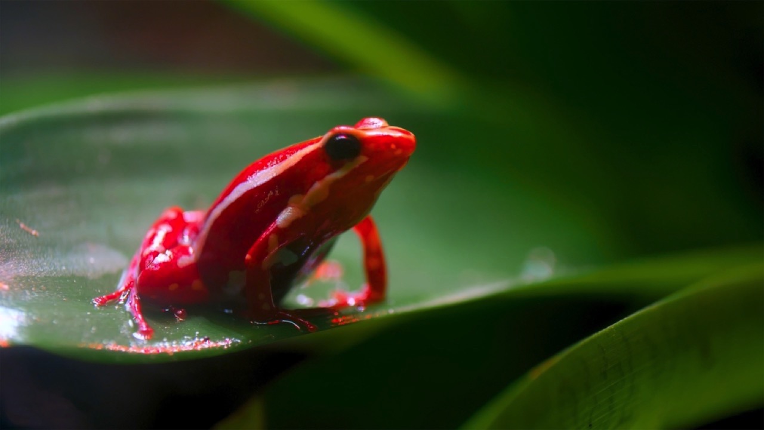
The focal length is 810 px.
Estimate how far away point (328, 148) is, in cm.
5.1
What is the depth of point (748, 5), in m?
0.070
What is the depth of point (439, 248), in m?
0.068
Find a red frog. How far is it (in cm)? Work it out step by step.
Pixel: (272, 228)
Edges: (95, 304), (414, 147)
Size in the image = sqrt((414 - 95)**2 + (304 - 147)**2) = 356 px
Physical size ~ 2.3 cm
Distance = focal length * physical size / size in the image = 810 * 2.3 / 356 = 5.2 cm
